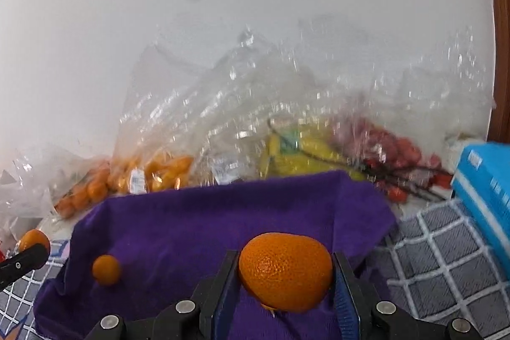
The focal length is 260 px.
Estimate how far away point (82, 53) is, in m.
0.32
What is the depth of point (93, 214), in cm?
28.7
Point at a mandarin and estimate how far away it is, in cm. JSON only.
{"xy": [286, 272], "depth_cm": 9.9}
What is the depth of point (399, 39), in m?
0.32
